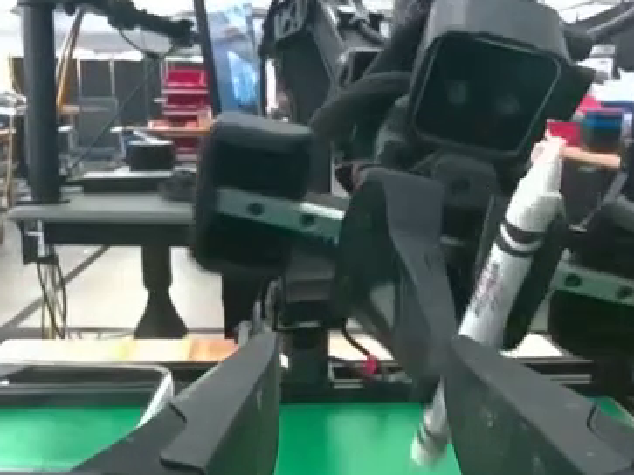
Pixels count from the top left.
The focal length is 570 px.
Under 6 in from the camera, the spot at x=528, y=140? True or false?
false
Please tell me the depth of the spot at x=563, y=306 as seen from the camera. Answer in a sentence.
I'd say 8.6 in.
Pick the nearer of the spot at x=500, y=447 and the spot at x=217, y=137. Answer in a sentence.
Pretty sure it's the spot at x=500, y=447.
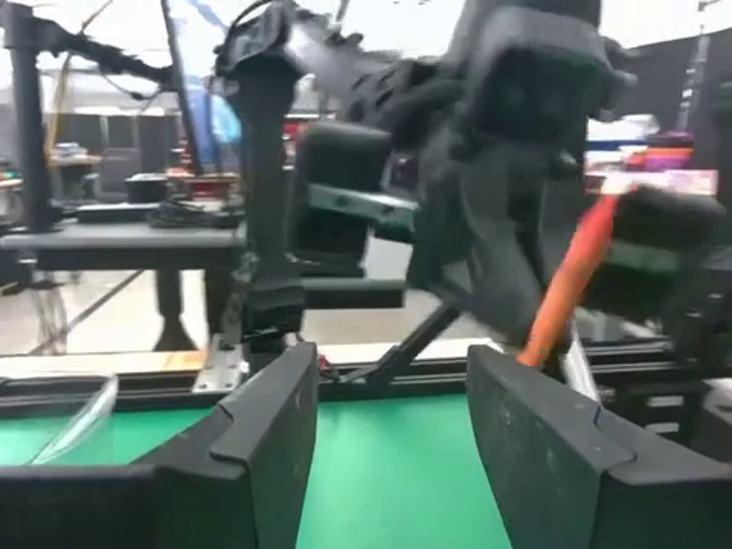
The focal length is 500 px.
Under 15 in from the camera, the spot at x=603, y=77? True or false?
true
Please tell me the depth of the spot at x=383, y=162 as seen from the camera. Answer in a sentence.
I'd say 8.2 in.
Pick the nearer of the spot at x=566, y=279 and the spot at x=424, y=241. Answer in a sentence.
Pretty sure it's the spot at x=566, y=279.
